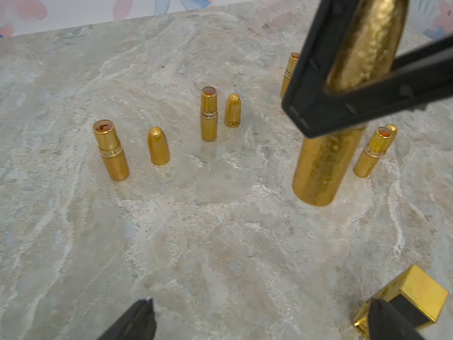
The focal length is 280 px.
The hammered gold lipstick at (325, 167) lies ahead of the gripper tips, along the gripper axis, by 0.02 metres.
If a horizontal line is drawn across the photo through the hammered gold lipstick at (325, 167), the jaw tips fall below it.
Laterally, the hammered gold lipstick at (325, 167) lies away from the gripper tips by 0.02 metres right.
